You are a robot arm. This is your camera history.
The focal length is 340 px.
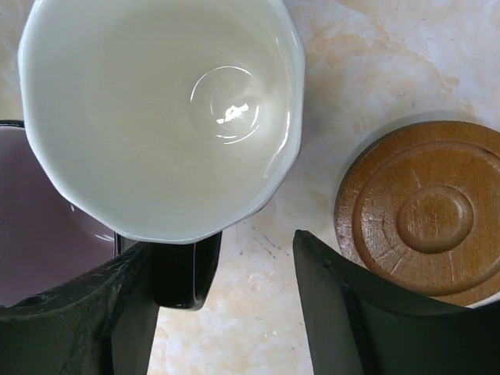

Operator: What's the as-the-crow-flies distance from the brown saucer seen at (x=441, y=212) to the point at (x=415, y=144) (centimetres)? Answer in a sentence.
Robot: I'd say 4.2 cm.
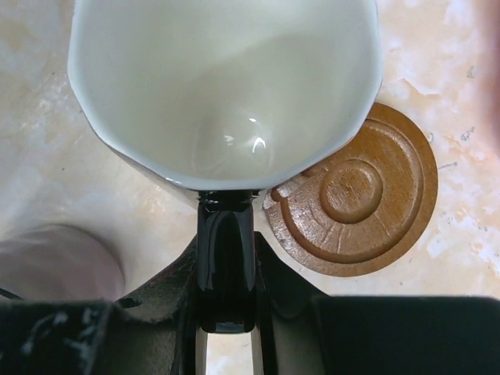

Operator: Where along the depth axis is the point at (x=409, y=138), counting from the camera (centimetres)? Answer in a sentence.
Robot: The point at (x=409, y=138) sits about 20.5 cm away.
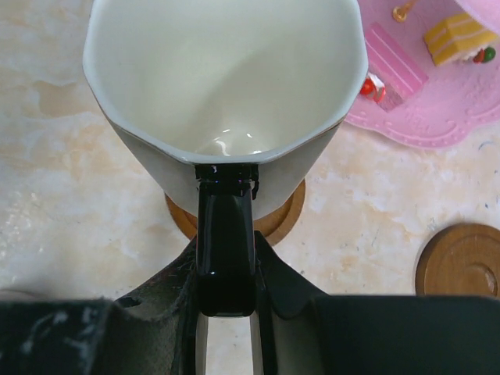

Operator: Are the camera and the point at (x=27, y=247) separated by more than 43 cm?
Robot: No.
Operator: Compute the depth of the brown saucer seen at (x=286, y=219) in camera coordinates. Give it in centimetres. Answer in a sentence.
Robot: The brown saucer seen at (x=286, y=219) sits about 26.8 cm away.
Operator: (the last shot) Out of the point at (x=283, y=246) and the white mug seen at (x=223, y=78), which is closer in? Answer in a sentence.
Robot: The white mug seen at (x=223, y=78) is nearer the lens.
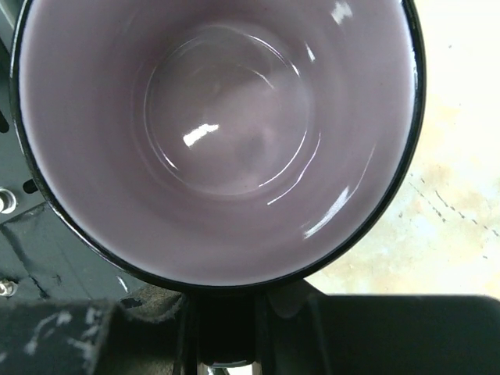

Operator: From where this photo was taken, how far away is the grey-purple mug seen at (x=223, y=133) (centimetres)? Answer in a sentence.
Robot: Its depth is about 14.4 cm.
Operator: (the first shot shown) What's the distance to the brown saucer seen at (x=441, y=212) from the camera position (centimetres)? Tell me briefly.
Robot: Approximately 19.0 cm.
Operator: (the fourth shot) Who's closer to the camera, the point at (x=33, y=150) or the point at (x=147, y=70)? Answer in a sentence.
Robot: I'd say the point at (x=33, y=150).
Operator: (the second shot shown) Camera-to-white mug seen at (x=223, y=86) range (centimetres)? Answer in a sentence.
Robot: It's roughly 15.5 cm from the lens.
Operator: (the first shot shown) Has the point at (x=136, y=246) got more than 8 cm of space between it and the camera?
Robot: Yes.
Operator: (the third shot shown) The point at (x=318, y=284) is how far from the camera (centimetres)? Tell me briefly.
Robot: About 27.2 cm from the camera.
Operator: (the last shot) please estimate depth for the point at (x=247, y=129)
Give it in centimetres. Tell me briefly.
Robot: 14.4 cm or so.
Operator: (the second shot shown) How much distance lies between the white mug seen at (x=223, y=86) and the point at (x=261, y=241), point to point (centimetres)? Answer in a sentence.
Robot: I'd say 7.6 cm.
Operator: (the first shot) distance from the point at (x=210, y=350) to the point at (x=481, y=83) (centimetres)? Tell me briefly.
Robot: Roughly 23.5 cm.
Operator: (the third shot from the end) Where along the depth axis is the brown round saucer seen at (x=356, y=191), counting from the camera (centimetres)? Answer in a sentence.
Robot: It's roughly 21.1 cm from the lens.
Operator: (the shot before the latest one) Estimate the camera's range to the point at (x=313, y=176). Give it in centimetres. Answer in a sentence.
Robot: It's roughly 28.2 cm from the lens.
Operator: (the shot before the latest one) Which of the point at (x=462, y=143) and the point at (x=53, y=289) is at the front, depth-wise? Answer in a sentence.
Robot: The nearer one is the point at (x=53, y=289).
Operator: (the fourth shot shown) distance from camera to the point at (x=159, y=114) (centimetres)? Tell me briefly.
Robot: Approximately 13.8 cm.
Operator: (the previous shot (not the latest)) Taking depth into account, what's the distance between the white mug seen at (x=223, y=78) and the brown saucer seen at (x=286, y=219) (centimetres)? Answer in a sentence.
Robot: They're about 14.3 cm apart.
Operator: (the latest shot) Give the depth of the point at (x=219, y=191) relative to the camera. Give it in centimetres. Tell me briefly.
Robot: 14.1 cm or so.
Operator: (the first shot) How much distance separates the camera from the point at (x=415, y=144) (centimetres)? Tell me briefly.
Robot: 18.2 cm or so.
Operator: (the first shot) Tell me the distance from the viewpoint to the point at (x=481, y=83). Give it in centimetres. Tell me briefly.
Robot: Somewhere near 18.0 cm.
